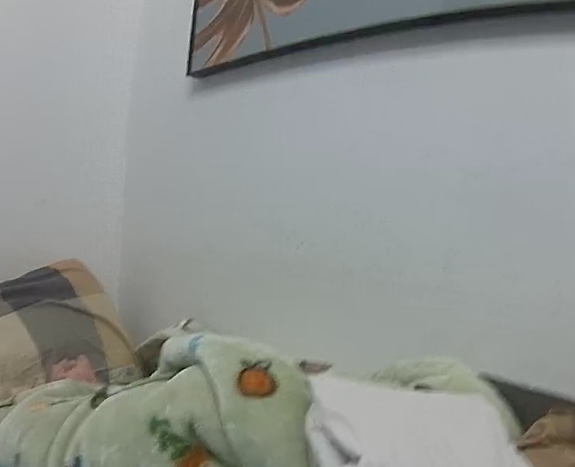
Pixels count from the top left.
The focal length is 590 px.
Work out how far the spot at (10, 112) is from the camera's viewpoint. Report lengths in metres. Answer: Estimated at 1.36 meters.
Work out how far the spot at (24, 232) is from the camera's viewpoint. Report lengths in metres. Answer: Estimated at 1.40 meters.
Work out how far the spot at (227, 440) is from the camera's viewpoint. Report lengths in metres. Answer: Estimated at 0.69 meters.
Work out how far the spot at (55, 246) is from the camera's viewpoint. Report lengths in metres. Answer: Estimated at 1.46 meters.
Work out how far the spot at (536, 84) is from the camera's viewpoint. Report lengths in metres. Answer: Estimated at 0.75 meters.
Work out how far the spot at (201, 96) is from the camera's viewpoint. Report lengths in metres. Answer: Estimated at 1.35 meters.
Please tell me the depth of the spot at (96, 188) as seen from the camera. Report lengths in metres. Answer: The camera is 1.53 meters from the spot at (96, 188).
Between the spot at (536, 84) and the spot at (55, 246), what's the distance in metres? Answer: approx 1.21 meters
